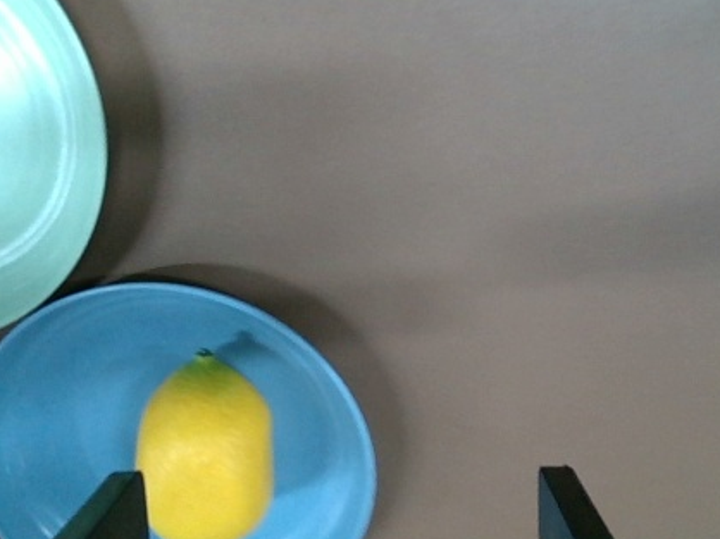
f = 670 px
From the camera's view, which side of the gripper, left or right, is the same side the lemon is on? left
Would shifting the gripper slightly leftward, as seen by the camera, bring it nearer to the lemon? yes
